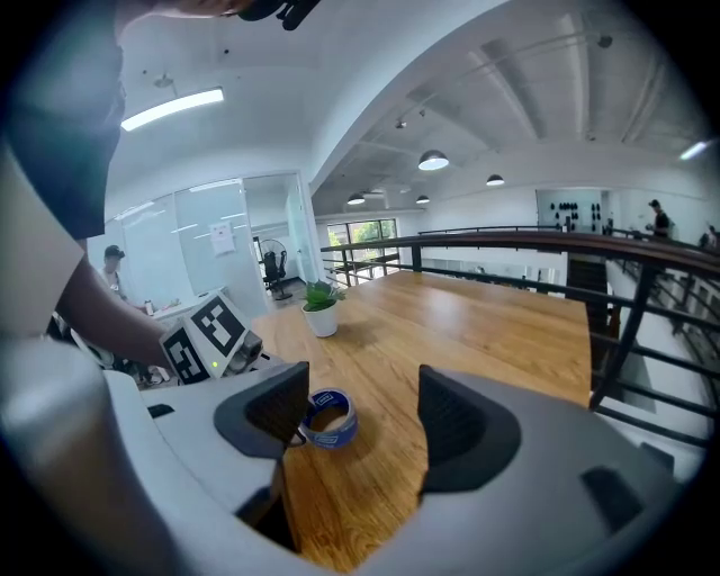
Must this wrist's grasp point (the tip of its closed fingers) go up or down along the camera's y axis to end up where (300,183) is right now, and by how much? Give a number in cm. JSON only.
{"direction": "up", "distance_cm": 172.7}

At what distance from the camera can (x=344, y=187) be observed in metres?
5.233

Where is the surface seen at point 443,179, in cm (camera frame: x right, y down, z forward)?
(308.7, -395.6, 547.0)

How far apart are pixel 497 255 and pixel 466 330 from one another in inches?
245.07

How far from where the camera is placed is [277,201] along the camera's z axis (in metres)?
3.507

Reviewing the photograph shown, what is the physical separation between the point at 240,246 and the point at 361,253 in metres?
4.577

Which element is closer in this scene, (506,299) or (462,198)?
(506,299)

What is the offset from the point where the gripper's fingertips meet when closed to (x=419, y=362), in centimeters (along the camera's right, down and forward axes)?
(13.4, 12.3, 24.3)

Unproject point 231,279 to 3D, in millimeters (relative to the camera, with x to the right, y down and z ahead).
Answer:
(-2019, -70, 2251)

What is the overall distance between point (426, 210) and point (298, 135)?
5.877 metres

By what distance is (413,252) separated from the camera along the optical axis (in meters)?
1.208

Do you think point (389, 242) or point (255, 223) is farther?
point (255, 223)

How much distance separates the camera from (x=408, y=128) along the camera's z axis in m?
2.959

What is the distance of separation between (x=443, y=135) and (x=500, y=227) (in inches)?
131.67

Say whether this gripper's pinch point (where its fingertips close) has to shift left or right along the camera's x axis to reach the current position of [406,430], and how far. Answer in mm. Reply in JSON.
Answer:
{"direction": "right", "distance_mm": 76}

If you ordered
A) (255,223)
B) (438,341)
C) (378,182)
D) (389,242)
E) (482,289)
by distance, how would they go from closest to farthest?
(438,341), (482,289), (389,242), (255,223), (378,182)

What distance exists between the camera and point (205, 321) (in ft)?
0.422

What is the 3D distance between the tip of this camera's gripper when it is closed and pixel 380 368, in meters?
0.286

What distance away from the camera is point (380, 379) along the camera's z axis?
32.3 centimetres

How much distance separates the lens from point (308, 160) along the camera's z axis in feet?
8.126

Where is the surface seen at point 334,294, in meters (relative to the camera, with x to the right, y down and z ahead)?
(-0.082, 0.030, 0.503)

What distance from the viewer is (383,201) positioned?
18.077 feet

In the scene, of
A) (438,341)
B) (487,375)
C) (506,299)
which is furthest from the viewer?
(506,299)

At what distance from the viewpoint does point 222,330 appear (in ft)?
0.473

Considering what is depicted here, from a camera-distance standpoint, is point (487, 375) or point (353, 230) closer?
point (487, 375)

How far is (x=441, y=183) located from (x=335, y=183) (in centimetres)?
397.9

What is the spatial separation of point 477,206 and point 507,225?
123.5cm
